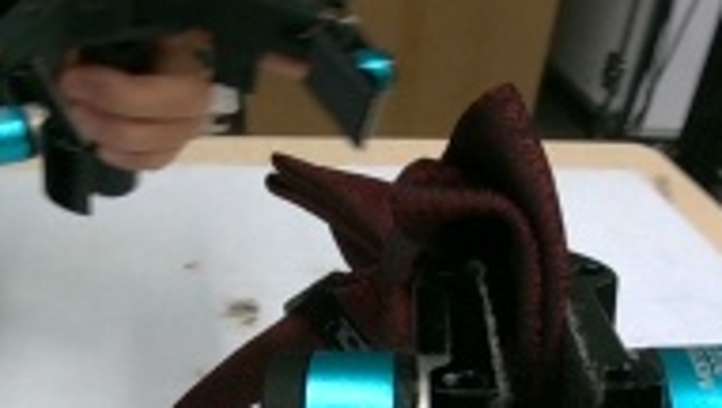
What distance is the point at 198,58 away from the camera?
1.022 feet

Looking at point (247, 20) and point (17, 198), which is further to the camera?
point (17, 198)

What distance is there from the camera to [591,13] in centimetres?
245.5

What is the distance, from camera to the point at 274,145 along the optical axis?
65.7 centimetres

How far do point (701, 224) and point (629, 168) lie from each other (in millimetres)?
104

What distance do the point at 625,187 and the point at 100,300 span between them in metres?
0.41

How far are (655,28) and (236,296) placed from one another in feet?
3.55

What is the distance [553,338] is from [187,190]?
494 millimetres

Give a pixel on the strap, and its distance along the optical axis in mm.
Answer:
[538,270], 98 mm

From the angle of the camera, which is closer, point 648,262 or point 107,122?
point 107,122

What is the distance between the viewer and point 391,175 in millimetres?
623

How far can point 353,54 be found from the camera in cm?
28.2

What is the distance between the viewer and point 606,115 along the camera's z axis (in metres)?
2.36

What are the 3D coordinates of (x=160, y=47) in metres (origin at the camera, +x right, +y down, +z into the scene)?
(-0.071, -0.056, 0.309)

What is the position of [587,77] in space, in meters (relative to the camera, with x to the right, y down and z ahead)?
(0.688, -0.380, 2.488)

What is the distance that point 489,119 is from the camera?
111 millimetres

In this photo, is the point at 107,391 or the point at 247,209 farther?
the point at 247,209

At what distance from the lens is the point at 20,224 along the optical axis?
51.0 cm
